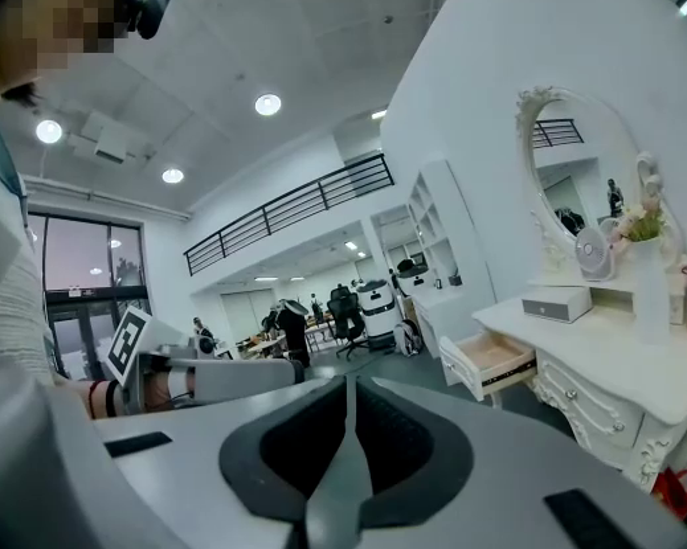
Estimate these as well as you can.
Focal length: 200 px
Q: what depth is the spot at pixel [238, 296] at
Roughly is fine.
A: It's roughly 237 in from the lens.
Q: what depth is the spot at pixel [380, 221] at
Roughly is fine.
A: It's roughly 175 in from the lens.
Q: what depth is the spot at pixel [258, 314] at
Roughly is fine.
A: It's roughly 249 in from the lens.
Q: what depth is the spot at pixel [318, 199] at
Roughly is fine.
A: It's roughly 168 in from the lens.
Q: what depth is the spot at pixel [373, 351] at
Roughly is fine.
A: It's roughly 120 in from the lens.
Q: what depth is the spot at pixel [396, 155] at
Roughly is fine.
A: It's roughly 115 in from the lens.
